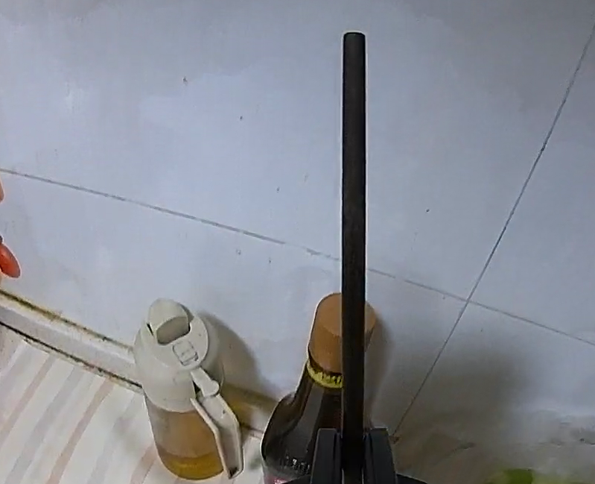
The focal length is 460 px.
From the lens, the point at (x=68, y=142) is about 295 millimetres away.
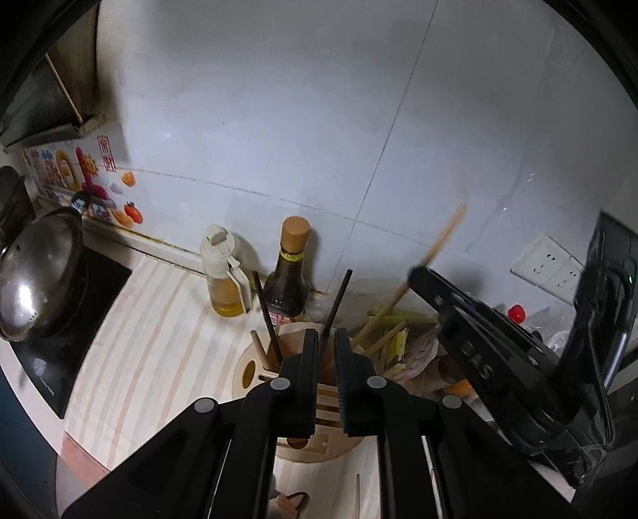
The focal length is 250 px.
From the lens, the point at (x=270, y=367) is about 217 millimetres away.
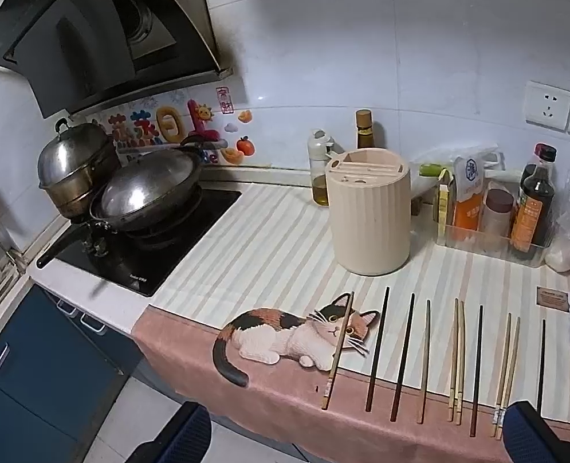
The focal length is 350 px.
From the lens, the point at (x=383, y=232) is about 597 millimetres away.
